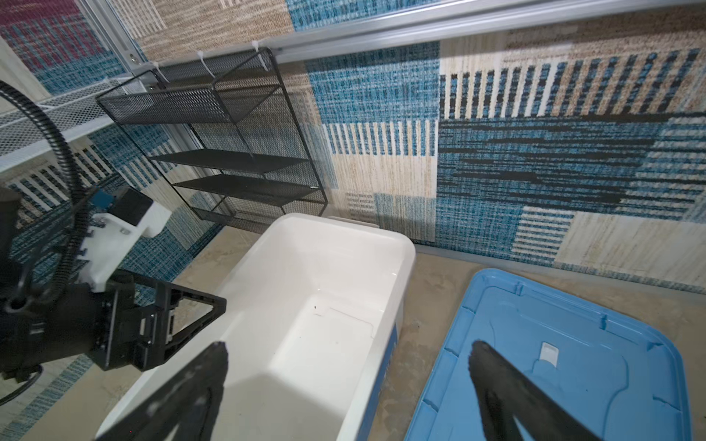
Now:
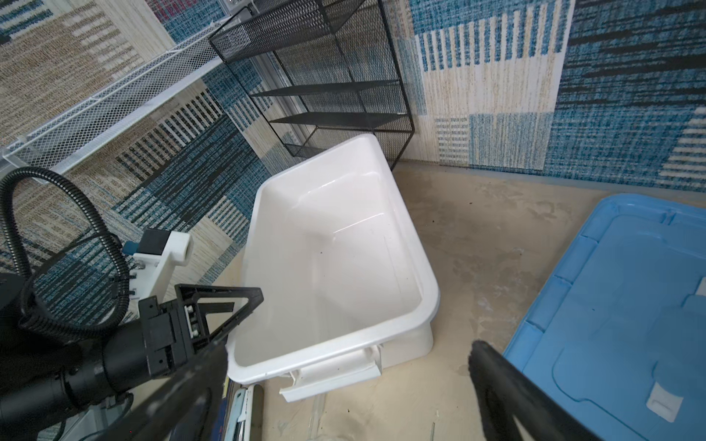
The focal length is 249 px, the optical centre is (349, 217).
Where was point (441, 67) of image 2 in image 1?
[347, 152]
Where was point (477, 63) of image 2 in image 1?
[375, 154]
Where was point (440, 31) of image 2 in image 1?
[343, 125]
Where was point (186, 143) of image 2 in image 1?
[53, 207]
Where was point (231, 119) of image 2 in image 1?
[124, 178]
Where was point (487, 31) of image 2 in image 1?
[380, 132]
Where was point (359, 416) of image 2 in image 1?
out of view
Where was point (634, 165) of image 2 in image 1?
[495, 243]
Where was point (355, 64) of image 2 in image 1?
[270, 137]
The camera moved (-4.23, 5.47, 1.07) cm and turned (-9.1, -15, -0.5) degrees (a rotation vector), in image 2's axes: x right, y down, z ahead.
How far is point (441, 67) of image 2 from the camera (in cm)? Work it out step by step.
Match in image 1: (347, 152)
Lens distortion: small, but non-square pixels can throw off triangulation
Estimated depth ≈ 44.6 cm
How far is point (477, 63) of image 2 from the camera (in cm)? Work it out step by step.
Match in image 1: (375, 154)
Lens distortion: small, but non-square pixels can throw off triangulation
Estimated depth ≈ 41.1 cm
